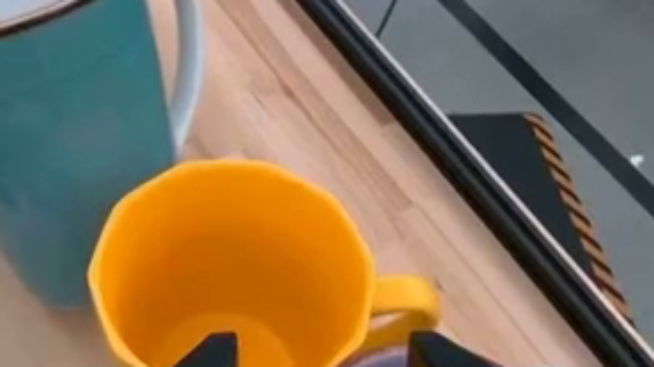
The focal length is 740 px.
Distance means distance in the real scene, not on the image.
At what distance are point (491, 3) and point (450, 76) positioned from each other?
36.3 cm

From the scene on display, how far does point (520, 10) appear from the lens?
226.0 centimetres

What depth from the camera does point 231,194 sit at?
0.25 metres

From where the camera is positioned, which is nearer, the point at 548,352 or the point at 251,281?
the point at 251,281

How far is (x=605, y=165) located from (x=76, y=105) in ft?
5.97

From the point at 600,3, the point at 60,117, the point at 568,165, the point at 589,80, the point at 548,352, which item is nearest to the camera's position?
the point at 60,117

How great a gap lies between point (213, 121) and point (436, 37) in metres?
1.61

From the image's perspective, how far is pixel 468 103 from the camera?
6.488ft

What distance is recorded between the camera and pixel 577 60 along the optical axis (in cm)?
215.5

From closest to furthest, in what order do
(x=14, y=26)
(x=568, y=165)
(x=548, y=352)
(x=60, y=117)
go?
(x=14, y=26), (x=60, y=117), (x=548, y=352), (x=568, y=165)

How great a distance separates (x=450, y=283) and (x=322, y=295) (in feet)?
1.01

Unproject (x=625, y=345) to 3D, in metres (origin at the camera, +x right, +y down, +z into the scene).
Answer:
(0.207, 0.114, 0.528)

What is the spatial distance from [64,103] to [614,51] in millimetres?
2162

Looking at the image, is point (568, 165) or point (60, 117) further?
point (568, 165)

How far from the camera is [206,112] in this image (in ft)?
1.98

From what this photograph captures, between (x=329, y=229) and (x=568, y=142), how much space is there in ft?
5.93

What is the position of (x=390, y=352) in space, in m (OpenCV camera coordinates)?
(0.018, 0.050, 0.216)

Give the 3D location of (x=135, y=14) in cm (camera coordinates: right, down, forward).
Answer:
(-7.3, -6.4, 27.9)

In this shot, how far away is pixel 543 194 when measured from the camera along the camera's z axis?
172.3cm

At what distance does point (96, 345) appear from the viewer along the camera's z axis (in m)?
0.46

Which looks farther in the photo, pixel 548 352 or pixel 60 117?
pixel 548 352

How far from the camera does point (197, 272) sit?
0.27m

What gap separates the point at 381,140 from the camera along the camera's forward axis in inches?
24.41
